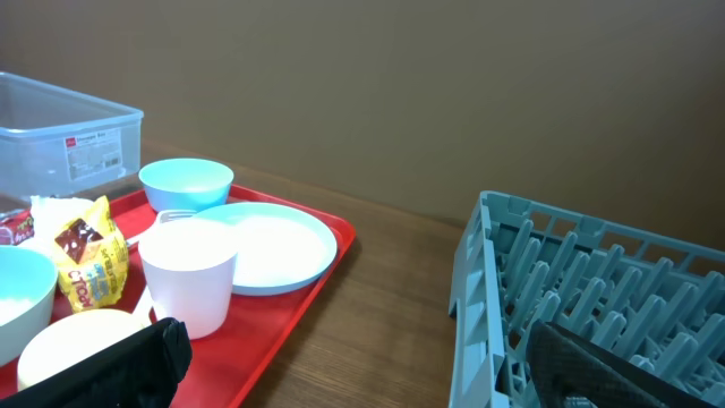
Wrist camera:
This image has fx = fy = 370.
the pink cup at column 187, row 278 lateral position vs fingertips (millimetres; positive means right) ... -128
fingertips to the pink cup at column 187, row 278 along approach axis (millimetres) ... 152
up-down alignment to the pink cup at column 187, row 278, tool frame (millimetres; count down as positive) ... 93
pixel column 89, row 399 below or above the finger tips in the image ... below
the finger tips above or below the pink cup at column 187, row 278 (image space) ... below
